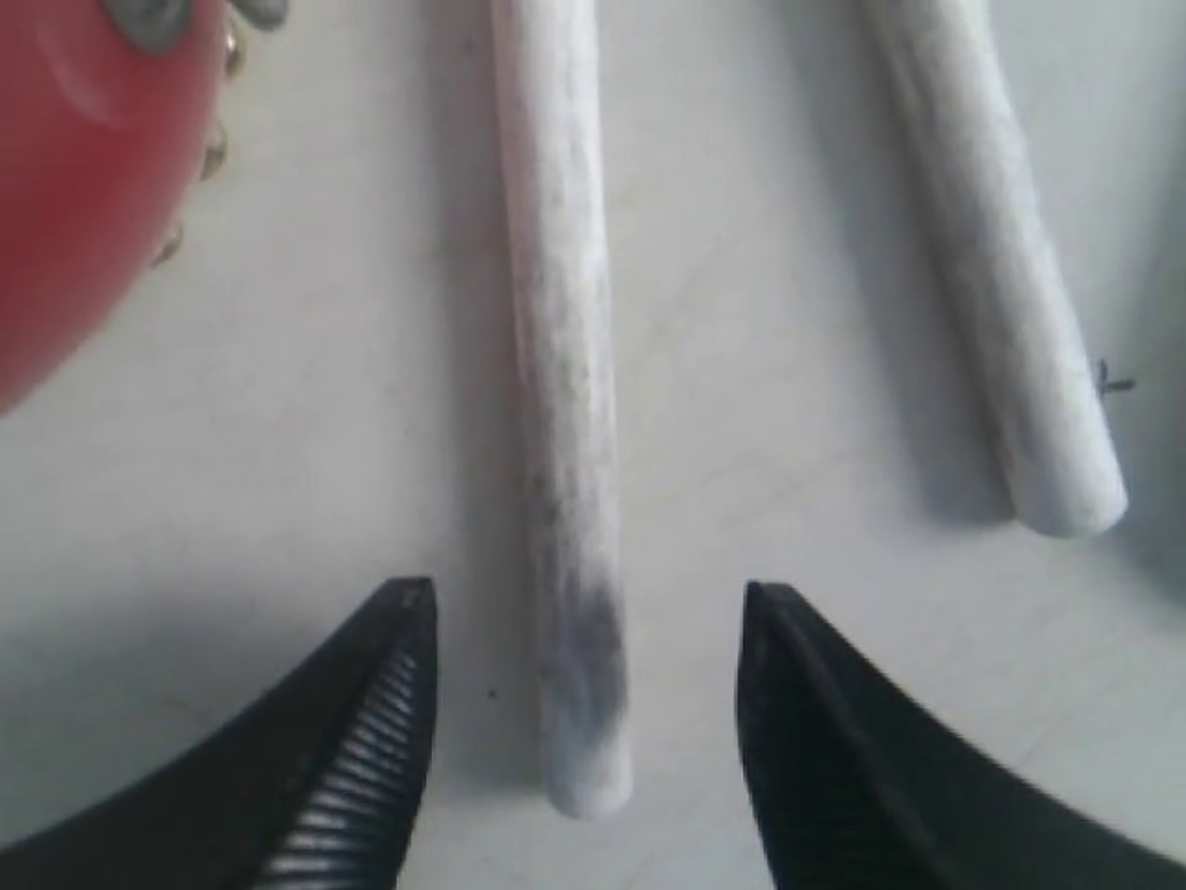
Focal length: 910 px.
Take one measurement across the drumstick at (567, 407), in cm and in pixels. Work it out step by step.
Physical span ~ 1.4 cm
Edges: (523, 410), (613, 405)
Span in the image = sqrt((613 - 523)**2 + (410 - 405)**2) = 90 px
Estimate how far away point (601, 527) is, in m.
0.139
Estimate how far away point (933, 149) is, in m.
0.129
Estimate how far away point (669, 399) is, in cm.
13.7
